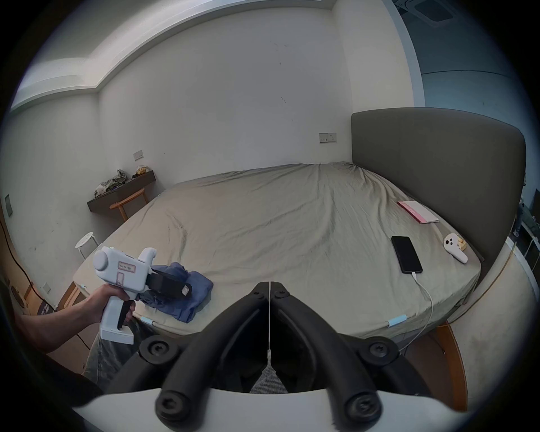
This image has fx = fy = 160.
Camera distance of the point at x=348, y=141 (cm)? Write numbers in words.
one hundred thirty-five centimetres
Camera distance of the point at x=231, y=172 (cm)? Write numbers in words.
one hundred fifty-five centimetres
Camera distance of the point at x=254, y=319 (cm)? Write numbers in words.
seven centimetres
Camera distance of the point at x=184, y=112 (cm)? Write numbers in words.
one hundred twenty-six centimetres
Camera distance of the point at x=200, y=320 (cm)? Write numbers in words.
thirty-one centimetres
